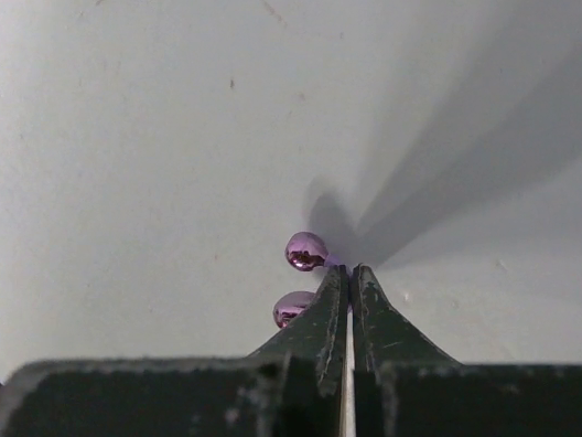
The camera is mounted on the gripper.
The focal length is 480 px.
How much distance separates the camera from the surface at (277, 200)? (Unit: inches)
6.2
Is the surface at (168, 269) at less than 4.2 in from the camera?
No.
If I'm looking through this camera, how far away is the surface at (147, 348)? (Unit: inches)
9.0
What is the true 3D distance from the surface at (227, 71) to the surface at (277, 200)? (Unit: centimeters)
4.3
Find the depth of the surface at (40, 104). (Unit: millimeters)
197
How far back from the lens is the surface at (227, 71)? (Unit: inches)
5.8
